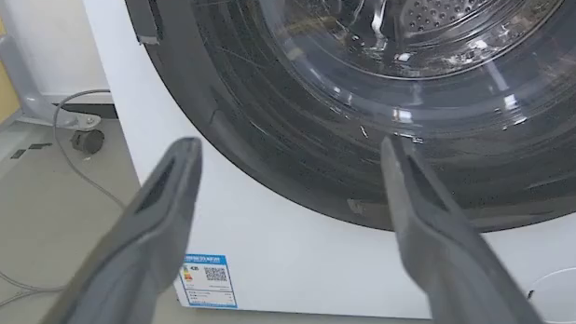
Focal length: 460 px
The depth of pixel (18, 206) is 0.919 metres.
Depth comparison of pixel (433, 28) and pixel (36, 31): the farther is pixel (36, 31).
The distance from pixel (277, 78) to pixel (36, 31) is 0.852 metres.
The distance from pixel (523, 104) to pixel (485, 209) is 0.102 metres.
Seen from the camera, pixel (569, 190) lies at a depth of 0.389 metres.
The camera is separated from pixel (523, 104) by 0.401 metres.
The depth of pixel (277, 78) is 0.405 metres.
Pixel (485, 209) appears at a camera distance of 0.416 metres.
